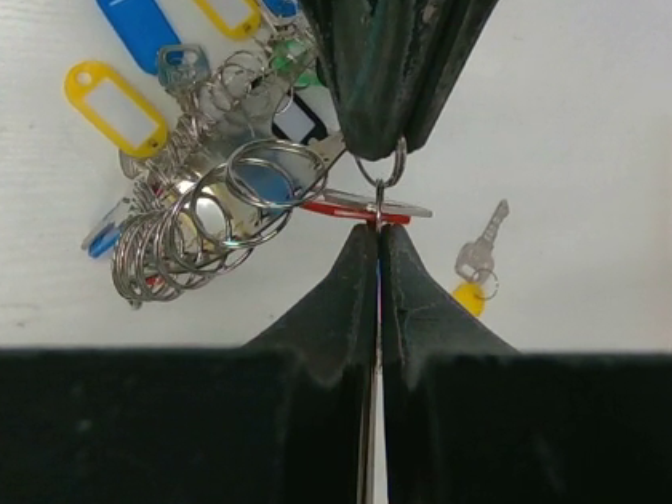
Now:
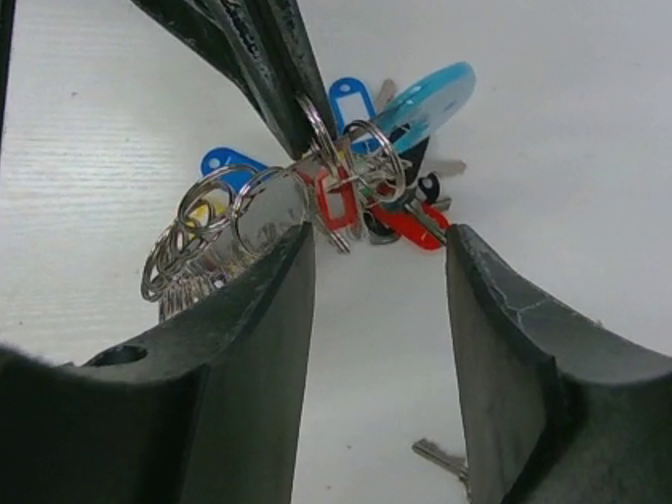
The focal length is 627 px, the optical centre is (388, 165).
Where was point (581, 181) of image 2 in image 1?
[507, 64]
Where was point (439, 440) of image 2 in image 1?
hidden
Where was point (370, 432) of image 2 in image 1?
[293, 302]
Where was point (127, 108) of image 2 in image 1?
out of view
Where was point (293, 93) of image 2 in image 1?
moved
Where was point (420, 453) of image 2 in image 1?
hidden
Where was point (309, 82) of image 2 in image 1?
moved
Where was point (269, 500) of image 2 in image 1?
on the gripper
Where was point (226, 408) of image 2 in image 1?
on the gripper
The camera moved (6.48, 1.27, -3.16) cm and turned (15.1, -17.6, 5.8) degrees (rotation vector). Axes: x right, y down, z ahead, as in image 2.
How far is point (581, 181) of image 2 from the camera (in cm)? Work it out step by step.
Same point in image 1: (507, 64)
Lens distortion: small
Without the rotation = (507, 64) rotated by (-15.1, 17.6, -5.8) degrees = (721, 206)
Parallax in x = 721 − 581 = 140 px
Pixels from centre = 721 − 388 = 333 px
Depth = (focal length × move right − pixels from centre × move ahead) / parallax = (627 × 6.48 − 333 × (-3.16)) / 140 = (4062.96 − (-1052.28)) / 140 = 5115.24 / 140 = 36.5 cm
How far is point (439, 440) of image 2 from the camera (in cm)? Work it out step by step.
Same point in image 1: hidden, so can't triangulate
Depth ≈ 31.7 cm
